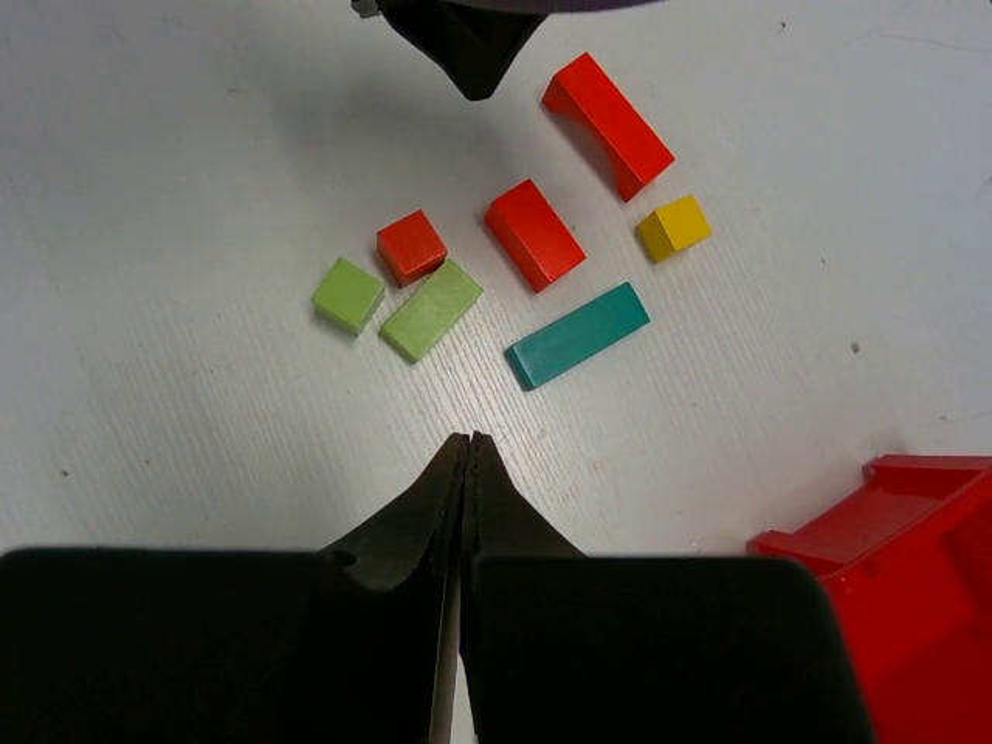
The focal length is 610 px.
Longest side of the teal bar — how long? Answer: The longest measurement of the teal bar is around 7.8 centimetres.
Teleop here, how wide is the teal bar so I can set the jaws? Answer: Edge to edge, the teal bar spans 2.6 centimetres.
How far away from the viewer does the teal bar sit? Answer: The distance between the camera and the teal bar comes out to 31.5 centimetres.
